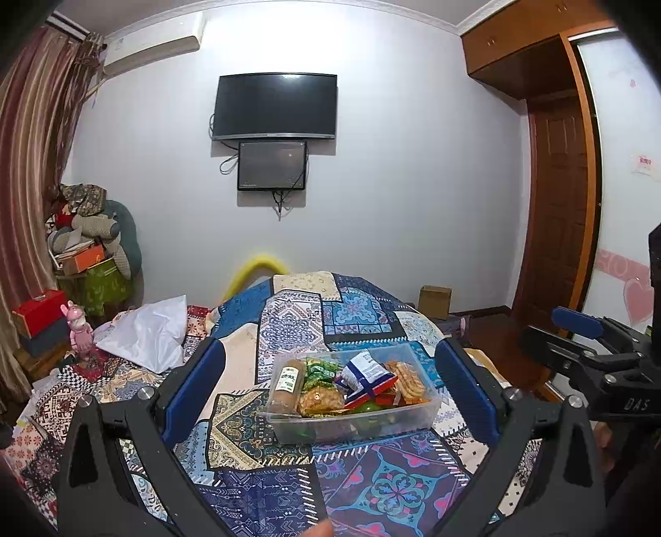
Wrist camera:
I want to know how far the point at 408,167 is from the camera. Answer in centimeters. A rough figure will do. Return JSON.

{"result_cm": 151}

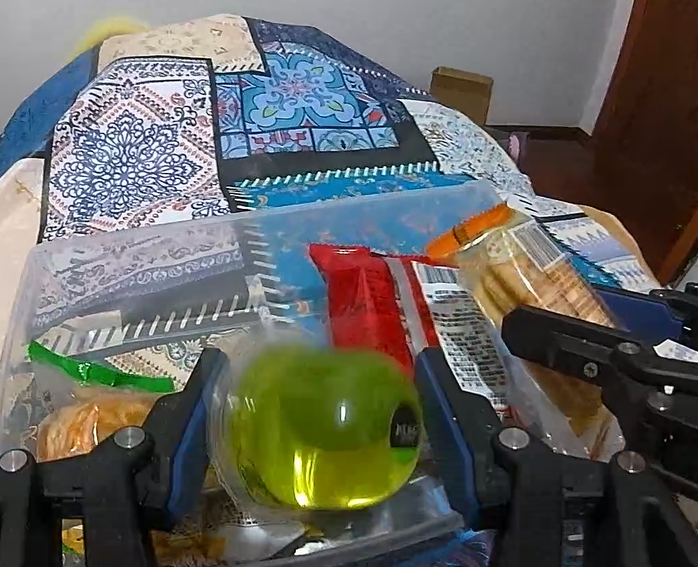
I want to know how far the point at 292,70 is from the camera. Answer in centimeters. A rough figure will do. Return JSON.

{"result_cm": 45}

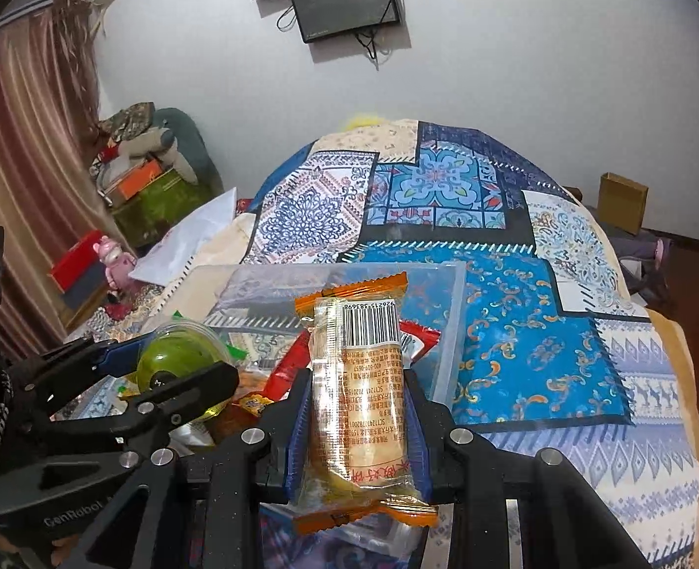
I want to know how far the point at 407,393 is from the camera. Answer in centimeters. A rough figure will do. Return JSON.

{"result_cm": 10}

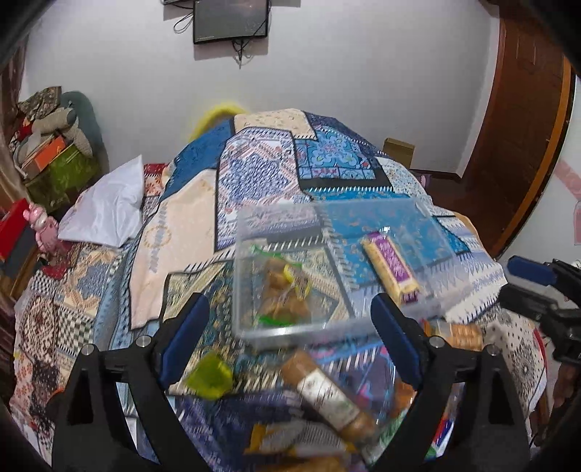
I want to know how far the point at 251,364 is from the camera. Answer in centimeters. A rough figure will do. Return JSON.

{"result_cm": 21}

